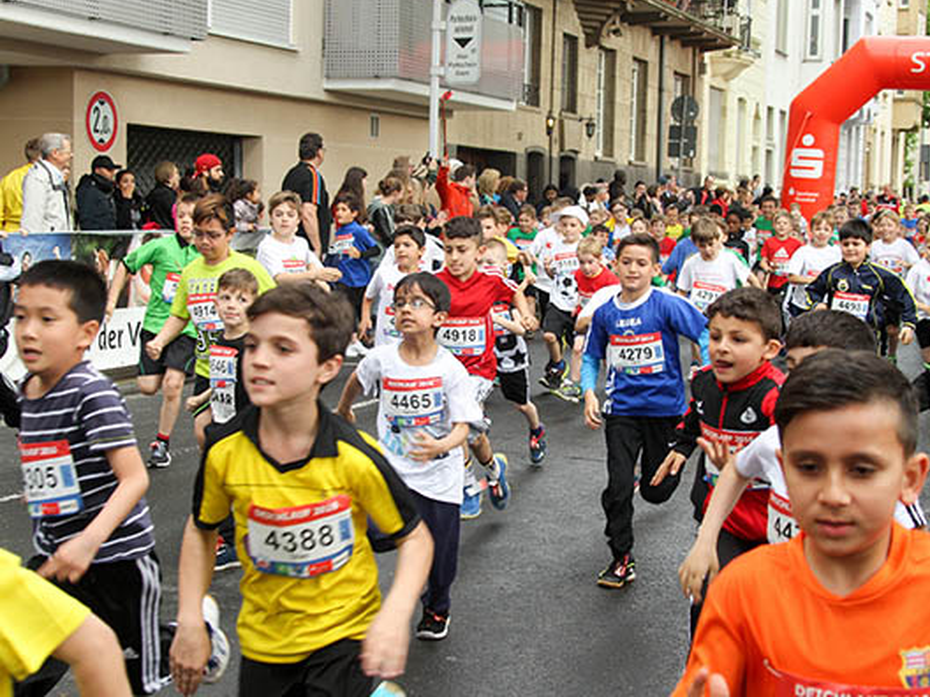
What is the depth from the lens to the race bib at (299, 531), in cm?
344.9
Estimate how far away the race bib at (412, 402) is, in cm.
577.0
